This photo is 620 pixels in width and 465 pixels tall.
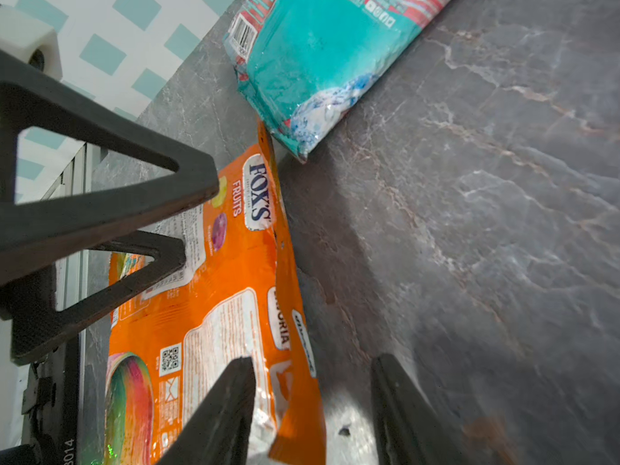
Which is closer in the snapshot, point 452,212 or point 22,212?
point 22,212

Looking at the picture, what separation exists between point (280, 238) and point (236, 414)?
0.222ft

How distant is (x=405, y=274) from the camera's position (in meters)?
0.12

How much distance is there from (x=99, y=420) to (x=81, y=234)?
0.664ft

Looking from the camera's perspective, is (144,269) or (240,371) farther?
(144,269)

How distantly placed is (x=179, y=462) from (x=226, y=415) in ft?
0.05

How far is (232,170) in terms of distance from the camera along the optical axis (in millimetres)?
161

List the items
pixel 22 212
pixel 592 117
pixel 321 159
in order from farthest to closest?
pixel 321 159, pixel 592 117, pixel 22 212

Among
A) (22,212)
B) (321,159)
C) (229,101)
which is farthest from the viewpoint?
(229,101)

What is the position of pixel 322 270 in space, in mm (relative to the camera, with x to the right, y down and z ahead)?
(6, 16, 141)

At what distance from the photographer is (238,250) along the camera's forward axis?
0.454 ft

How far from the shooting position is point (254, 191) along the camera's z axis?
5.74 inches

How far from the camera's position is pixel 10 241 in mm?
69

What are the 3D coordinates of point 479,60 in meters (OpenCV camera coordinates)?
(0.070, -0.066, 0.118)

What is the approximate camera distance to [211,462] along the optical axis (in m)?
0.07

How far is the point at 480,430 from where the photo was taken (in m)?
0.10

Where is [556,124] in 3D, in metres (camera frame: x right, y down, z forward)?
(0.085, -0.035, 0.100)

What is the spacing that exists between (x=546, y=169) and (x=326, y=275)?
9.1cm

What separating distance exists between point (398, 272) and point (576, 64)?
92mm

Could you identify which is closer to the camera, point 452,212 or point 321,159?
point 452,212

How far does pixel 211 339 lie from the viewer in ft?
0.45

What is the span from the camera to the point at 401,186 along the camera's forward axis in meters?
0.13

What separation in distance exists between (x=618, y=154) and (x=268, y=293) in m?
0.12
